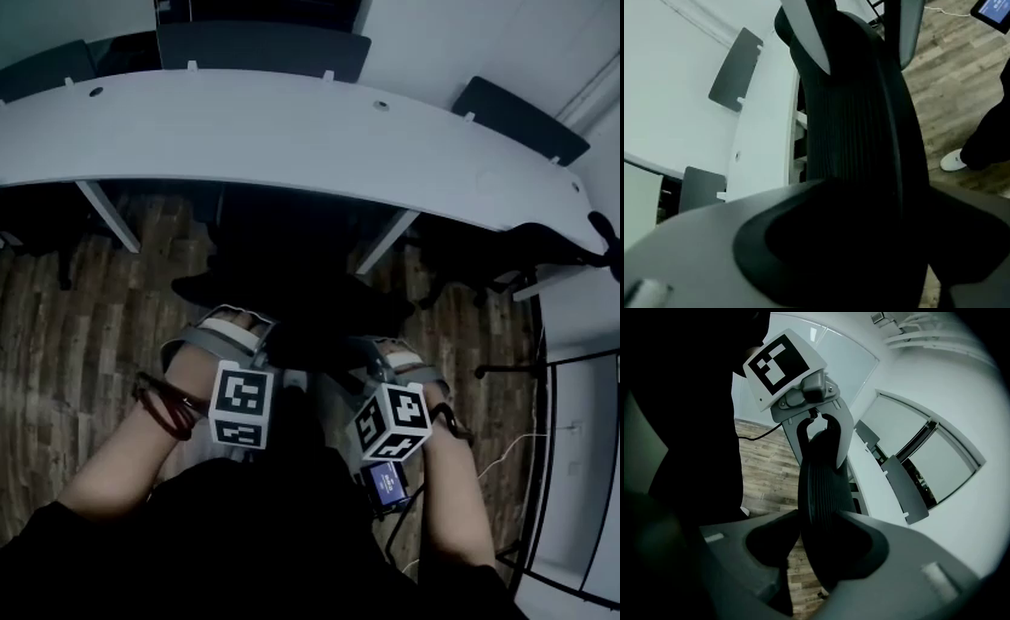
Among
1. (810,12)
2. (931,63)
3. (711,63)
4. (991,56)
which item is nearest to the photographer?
(810,12)

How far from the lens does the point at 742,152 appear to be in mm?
1071

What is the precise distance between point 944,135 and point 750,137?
118.6 centimetres

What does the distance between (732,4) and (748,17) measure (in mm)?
207

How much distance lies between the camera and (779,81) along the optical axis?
3.231 ft

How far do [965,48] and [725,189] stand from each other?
1924mm

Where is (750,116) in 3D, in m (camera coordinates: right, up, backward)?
(-0.426, 0.220, -1.131)

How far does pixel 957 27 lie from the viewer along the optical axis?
2.782 ft

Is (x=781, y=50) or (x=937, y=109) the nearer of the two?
(x=937, y=109)

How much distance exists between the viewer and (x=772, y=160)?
80.5 centimetres

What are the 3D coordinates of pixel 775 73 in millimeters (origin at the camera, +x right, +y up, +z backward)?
(-290, 495, -1072)

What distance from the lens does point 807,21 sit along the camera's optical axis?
0.093m

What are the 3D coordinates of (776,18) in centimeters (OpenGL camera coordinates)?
(-23.9, 61.8, -69.8)

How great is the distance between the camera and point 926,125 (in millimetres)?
1039

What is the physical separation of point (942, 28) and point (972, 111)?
0.844 metres

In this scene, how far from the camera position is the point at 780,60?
3.518ft

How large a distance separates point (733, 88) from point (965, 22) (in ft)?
6.422

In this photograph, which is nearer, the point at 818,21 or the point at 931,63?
the point at 818,21

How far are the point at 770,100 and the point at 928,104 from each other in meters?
1.052

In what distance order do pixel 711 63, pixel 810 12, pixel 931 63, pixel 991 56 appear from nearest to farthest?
pixel 810 12
pixel 991 56
pixel 931 63
pixel 711 63

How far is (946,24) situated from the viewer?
0.916 m

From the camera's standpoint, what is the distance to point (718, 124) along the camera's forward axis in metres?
1.237

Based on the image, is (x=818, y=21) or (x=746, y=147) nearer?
(x=818, y=21)
